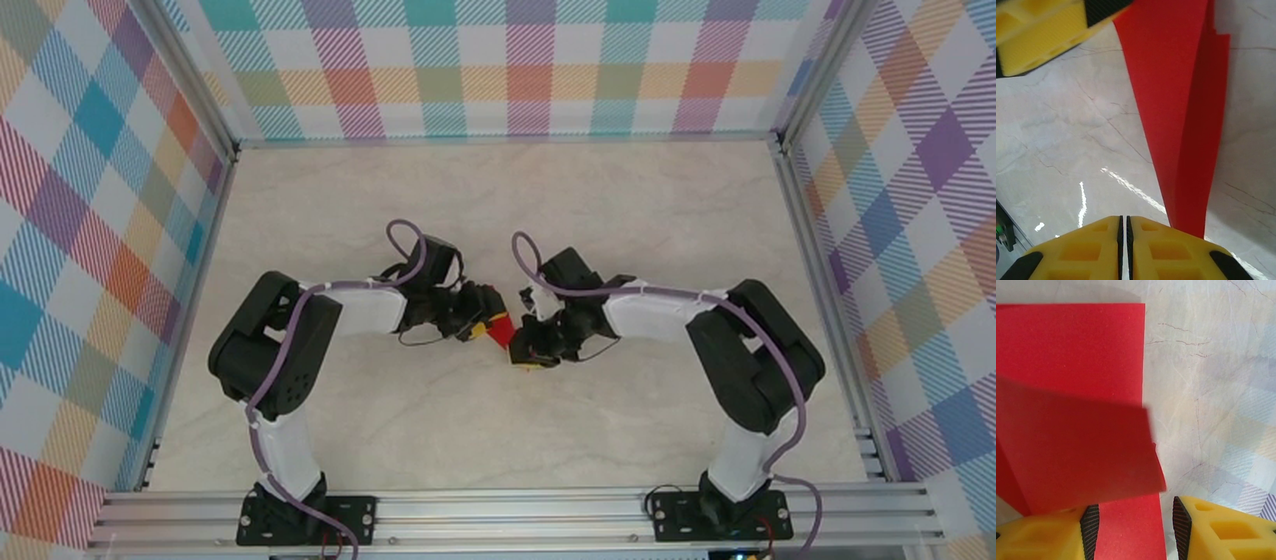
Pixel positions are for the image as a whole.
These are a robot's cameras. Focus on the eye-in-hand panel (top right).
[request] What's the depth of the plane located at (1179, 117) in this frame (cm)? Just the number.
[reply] 9.1
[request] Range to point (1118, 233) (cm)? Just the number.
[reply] 7.3
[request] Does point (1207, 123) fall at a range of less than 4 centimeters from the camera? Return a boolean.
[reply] false
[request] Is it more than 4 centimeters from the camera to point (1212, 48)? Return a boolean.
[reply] true
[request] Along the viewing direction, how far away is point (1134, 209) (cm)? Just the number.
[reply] 13.0
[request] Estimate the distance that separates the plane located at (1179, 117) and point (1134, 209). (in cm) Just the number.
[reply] 6.5
